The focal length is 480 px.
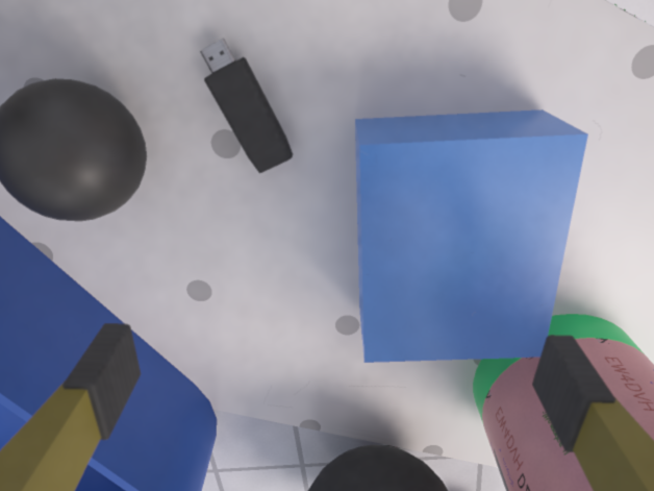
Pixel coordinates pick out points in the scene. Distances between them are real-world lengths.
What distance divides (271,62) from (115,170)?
5.6 centimetres

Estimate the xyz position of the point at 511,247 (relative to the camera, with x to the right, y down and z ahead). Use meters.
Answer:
(0.054, 0.001, 0.139)

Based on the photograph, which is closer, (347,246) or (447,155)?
(447,155)

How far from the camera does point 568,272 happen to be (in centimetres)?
17.7

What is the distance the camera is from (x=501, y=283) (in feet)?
0.473

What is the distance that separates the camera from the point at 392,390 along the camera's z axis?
0.205 meters

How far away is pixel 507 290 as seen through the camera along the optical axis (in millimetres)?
145

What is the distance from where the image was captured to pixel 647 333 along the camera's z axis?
0.190 metres

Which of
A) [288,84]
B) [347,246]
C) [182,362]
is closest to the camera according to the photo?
[288,84]

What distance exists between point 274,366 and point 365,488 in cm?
5.8

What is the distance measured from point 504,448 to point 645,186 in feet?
0.333

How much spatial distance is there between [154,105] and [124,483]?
4.74 inches

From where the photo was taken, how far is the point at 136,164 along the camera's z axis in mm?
135

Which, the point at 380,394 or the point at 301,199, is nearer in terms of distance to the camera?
the point at 301,199

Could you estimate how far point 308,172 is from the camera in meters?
0.161

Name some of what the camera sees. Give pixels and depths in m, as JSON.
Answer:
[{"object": "block", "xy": [462, 231], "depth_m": 0.136}, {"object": "plug", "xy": [246, 107], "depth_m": 0.143}, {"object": "ball", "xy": [68, 150], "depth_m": 0.120}]

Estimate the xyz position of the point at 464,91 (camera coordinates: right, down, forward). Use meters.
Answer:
(0.043, -0.048, 0.148)

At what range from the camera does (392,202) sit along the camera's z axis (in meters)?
0.133
